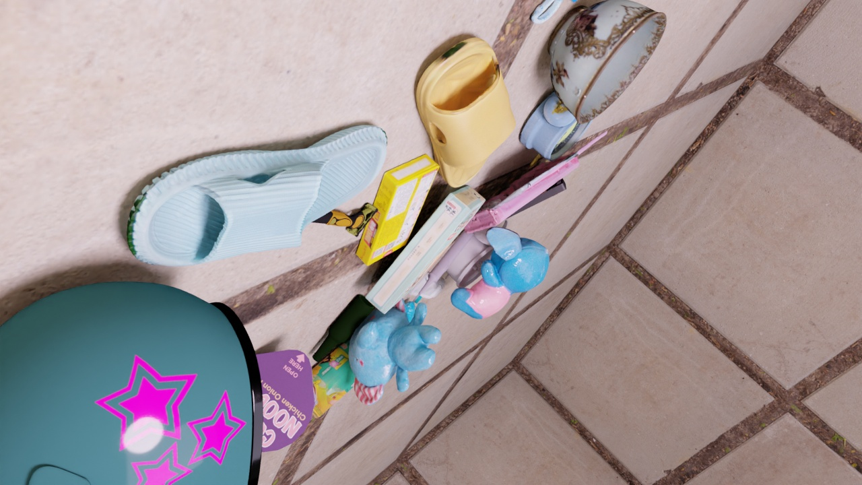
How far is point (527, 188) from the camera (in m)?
0.99
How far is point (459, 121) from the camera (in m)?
0.67
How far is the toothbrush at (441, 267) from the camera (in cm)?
102.9
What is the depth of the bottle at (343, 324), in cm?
93.8
